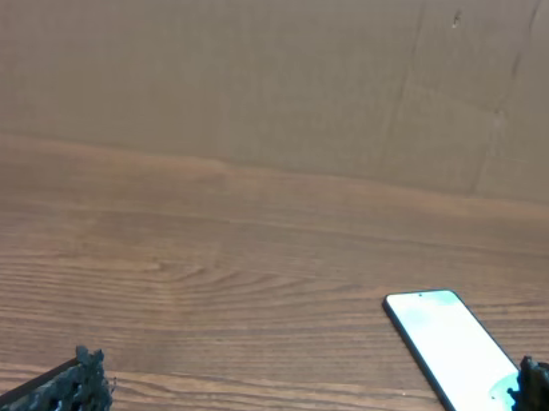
Would the gripper have to move left or right to meet the phone? Return JSON.
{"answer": "right"}
Teleop check — nudging the hand 9 cm forward, would it still be short of the phone? Return JSON.
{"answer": true}
